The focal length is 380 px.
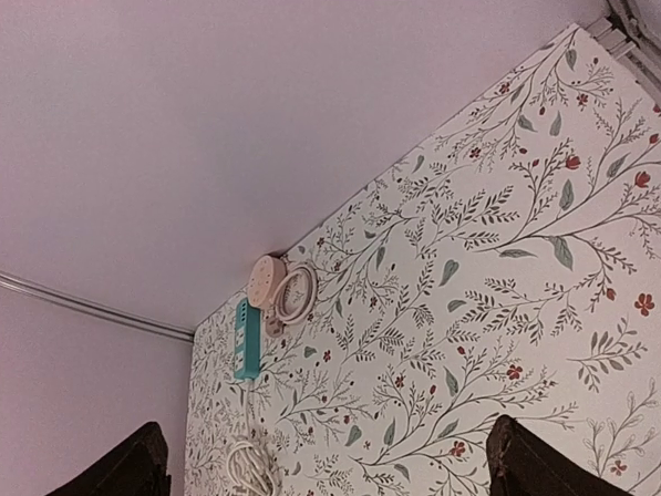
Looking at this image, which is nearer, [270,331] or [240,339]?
[270,331]

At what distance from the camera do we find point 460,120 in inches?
17.57

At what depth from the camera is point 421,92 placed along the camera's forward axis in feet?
1.401

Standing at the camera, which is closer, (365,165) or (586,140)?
(586,140)

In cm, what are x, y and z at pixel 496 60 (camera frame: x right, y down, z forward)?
(19.8, -22.3, 38.3)

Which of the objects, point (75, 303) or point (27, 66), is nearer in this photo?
point (27, 66)

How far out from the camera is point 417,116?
459 mm

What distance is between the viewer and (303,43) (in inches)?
14.49

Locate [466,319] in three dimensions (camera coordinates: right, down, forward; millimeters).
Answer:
(135, 70, 355)

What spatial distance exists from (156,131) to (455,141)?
387 mm

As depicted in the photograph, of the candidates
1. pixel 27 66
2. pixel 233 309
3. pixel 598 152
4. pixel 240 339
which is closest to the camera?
pixel 598 152

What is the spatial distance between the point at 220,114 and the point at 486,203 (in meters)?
0.331

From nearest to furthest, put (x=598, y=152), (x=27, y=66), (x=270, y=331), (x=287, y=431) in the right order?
1. (x=598, y=152)
2. (x=27, y=66)
3. (x=287, y=431)
4. (x=270, y=331)

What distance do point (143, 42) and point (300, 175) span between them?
287 mm

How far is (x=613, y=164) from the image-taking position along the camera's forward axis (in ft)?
0.873

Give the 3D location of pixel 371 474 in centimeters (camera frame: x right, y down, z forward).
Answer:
(4.7, 25.6, 37.4)

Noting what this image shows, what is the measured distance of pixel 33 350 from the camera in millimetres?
738

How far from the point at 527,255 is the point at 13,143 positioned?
69.6 centimetres

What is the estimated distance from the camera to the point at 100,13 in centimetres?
30.1

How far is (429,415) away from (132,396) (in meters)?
0.845

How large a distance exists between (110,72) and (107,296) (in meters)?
0.669

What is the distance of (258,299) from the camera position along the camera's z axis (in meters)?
0.678

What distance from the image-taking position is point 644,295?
219mm
